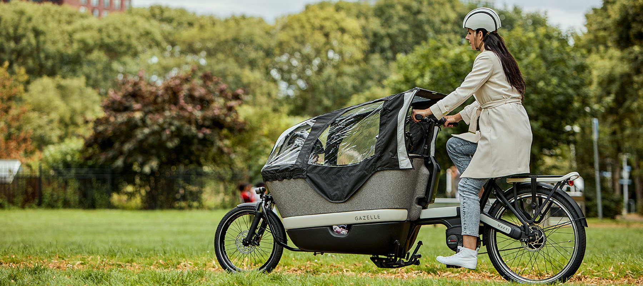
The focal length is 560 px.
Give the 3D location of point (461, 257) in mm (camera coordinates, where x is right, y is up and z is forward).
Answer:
(1085, -886, 4316)

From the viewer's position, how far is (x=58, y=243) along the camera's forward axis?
355 inches

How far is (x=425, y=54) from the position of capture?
22547 mm

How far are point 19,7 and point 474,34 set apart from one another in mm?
46365

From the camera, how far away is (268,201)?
17.0ft

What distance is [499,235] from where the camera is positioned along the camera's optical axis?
14.9 feet

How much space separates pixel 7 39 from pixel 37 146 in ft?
34.1

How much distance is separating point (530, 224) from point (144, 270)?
133 inches

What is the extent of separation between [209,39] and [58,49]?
1157 cm

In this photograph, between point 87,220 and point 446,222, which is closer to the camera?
point 446,222

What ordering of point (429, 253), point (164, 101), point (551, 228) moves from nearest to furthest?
point (551, 228), point (429, 253), point (164, 101)

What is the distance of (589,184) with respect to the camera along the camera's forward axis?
28.9m

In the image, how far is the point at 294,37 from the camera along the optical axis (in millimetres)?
44250

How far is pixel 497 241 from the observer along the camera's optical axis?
454cm

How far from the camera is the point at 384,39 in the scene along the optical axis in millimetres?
46969

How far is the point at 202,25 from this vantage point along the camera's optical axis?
4806 cm

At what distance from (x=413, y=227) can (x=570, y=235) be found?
1.20m

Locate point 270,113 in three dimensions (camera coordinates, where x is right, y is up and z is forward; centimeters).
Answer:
(-272, 156, 2959)

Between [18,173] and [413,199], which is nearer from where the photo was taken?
[413,199]

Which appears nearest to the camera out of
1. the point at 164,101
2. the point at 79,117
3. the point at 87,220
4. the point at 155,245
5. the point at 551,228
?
the point at 551,228

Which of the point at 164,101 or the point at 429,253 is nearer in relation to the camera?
the point at 429,253

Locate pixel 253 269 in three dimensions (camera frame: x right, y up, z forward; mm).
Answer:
(-617, -1154, 5082)

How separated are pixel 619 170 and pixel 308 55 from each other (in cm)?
2356
